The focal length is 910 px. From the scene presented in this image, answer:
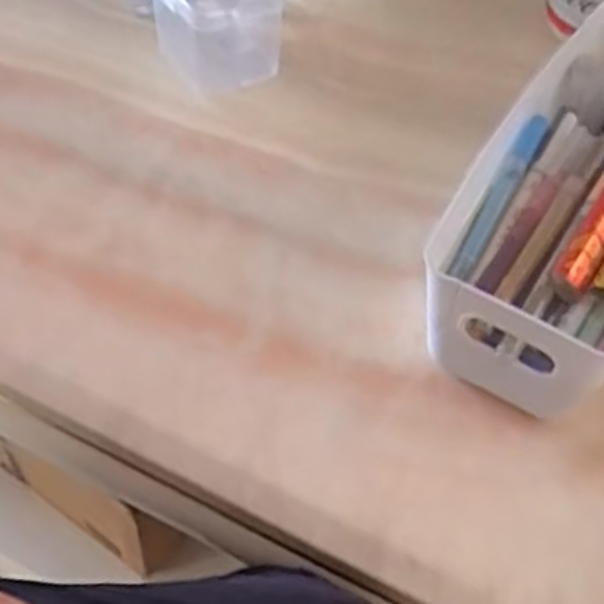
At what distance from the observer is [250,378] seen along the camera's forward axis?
0.458 m

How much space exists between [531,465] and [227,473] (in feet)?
0.484

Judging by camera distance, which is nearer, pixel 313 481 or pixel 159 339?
pixel 313 481

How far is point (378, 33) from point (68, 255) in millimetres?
278

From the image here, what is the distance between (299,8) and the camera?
0.640m

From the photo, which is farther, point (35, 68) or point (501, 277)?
point (35, 68)

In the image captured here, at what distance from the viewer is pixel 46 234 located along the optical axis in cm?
50.9

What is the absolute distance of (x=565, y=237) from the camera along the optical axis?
1.450 ft

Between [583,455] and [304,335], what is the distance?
0.152 metres

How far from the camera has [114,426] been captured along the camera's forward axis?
0.440m

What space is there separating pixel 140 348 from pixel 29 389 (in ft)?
0.190

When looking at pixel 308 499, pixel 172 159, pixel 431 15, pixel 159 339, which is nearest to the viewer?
pixel 308 499

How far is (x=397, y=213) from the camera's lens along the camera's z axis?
535 millimetres

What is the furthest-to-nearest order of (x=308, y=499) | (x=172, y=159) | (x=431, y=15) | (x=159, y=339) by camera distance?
(x=431, y=15), (x=172, y=159), (x=159, y=339), (x=308, y=499)

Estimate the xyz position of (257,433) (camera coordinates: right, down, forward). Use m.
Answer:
(-0.022, 0.064, 0.440)

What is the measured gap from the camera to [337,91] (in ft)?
1.957

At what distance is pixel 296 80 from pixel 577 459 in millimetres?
304

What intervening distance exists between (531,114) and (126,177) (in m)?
0.234

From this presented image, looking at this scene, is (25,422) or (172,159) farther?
(172,159)

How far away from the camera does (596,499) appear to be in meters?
0.431

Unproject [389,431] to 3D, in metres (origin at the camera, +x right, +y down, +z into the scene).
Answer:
(0.043, 0.064, 0.443)

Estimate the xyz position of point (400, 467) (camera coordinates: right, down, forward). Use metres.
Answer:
(0.047, 0.079, 0.431)

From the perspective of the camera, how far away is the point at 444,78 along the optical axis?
61.4 cm
